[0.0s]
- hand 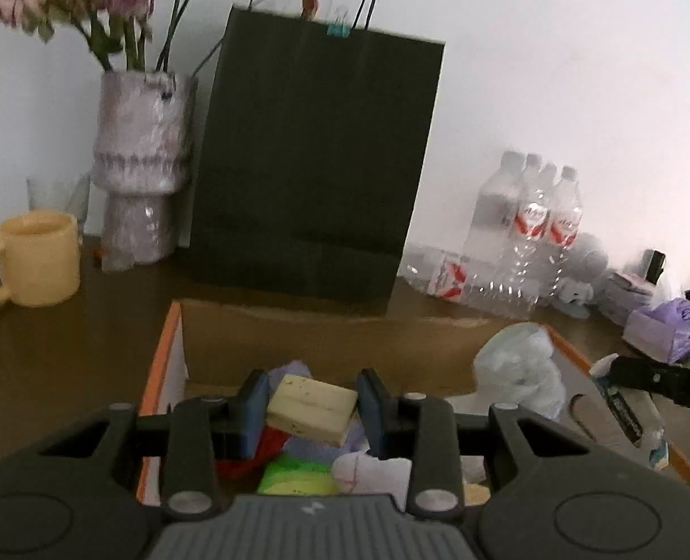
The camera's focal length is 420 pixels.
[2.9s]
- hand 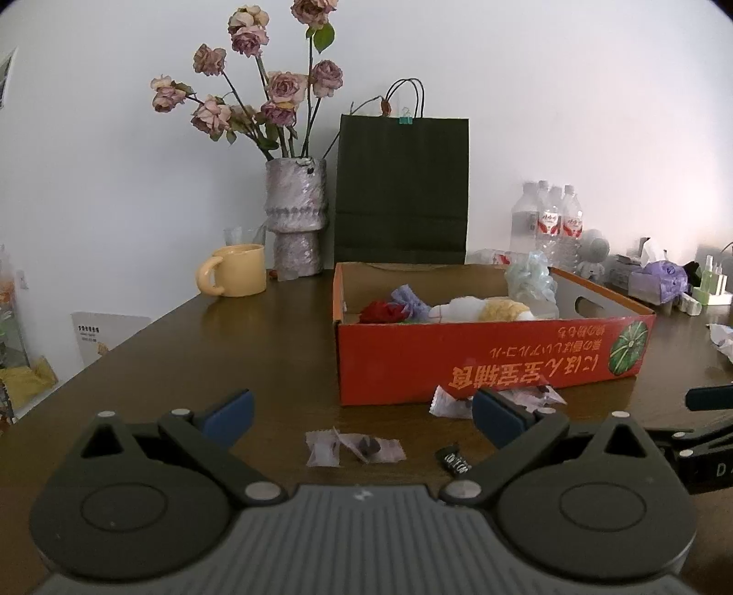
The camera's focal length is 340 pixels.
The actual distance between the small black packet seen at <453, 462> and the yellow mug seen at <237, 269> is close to 47 cm.
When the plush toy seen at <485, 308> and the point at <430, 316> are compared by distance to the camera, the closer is the plush toy seen at <485, 308>.
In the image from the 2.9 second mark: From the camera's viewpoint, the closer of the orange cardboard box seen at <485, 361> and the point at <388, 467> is the point at <388, 467>.
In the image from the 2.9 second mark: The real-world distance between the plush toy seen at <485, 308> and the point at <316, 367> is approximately 17 cm.
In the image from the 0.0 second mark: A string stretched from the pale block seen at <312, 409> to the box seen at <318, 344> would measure 19 cm.
